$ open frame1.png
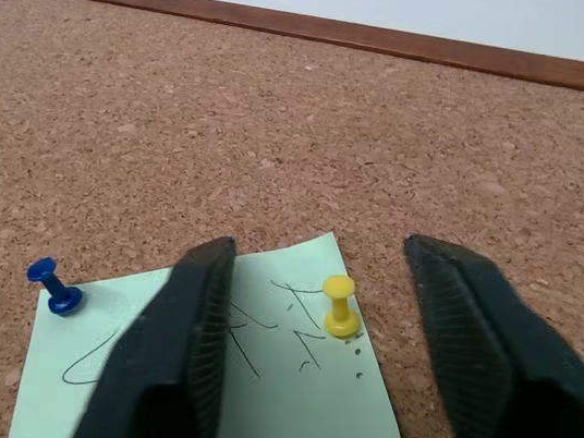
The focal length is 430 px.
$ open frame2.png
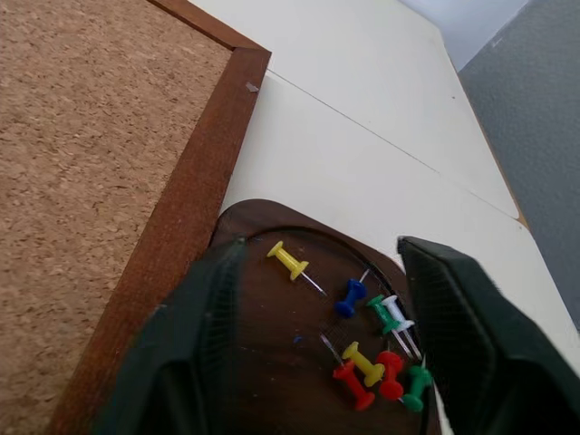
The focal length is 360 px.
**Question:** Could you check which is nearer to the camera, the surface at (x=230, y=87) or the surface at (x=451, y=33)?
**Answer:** the surface at (x=230, y=87)

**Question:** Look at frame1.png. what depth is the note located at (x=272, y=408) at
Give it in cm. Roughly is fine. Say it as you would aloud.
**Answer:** nine centimetres

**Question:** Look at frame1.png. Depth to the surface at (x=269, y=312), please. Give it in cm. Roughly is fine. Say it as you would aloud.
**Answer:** ten centimetres

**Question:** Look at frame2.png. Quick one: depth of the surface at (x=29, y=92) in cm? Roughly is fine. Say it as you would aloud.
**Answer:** eleven centimetres

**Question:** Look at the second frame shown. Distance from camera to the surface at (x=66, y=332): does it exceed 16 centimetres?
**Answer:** no

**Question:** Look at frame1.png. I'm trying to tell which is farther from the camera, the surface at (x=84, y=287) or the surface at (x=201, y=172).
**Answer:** the surface at (x=201, y=172)

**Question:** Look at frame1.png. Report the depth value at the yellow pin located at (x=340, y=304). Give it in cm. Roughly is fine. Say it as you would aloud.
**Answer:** nine centimetres

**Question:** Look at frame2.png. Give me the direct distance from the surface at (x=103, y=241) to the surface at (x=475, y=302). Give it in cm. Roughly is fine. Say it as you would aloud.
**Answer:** nine centimetres

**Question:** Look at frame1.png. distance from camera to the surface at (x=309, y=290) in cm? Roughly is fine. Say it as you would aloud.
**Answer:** ten centimetres

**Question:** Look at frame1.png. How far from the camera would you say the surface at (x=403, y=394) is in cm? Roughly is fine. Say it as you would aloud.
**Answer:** nine centimetres

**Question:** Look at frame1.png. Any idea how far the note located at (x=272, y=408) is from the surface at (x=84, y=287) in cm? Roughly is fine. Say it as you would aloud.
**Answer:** six centimetres

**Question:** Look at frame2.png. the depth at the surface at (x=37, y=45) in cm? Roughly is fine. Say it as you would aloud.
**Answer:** twelve centimetres

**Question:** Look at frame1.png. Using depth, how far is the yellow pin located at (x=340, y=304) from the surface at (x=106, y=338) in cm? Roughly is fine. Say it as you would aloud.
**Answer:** five centimetres

